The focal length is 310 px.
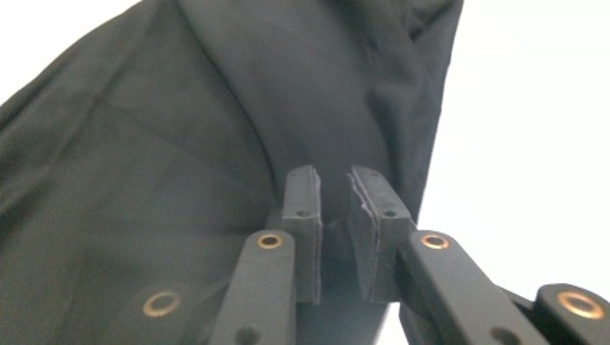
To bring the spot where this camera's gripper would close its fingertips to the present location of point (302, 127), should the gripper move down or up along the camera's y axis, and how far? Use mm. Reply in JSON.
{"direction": "up", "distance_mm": 32}

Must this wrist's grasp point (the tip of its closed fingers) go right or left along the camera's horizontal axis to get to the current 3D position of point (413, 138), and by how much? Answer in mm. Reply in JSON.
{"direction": "right", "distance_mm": 52}

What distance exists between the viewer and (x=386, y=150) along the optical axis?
0.175 meters

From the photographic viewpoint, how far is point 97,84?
18.3cm

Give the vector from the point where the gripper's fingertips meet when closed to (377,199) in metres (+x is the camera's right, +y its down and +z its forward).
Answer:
(0.011, 0.001, -0.026)

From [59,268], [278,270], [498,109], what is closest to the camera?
[278,270]

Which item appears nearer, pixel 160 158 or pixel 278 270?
pixel 278 270

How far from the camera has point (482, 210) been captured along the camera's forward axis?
15.7 centimetres

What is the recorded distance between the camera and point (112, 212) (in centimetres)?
16.5

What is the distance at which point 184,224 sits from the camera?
0.164m

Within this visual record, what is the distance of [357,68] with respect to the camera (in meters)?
0.198

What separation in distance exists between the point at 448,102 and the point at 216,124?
138 millimetres

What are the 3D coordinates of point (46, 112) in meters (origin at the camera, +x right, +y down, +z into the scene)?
(-0.145, -0.033, 0.174)

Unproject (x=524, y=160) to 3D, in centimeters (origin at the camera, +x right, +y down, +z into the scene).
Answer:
(12.0, -0.6, 16.9)

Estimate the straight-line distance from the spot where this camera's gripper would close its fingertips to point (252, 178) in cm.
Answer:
7.1

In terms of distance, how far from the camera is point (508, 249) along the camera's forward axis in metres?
0.149

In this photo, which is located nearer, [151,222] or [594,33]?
[151,222]

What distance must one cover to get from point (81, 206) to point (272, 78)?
12.6 cm

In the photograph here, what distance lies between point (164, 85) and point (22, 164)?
0.085m

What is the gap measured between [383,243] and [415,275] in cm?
1.2

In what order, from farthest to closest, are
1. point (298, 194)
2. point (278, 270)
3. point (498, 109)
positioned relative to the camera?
point (498, 109) → point (298, 194) → point (278, 270)

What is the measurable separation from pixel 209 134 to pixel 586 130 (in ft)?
0.712

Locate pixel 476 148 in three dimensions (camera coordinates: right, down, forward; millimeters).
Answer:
(95, -13, 172)

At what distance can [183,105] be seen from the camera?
0.185 metres

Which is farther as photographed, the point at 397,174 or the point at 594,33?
the point at 594,33

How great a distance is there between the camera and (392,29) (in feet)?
0.663

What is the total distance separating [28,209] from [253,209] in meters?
0.114
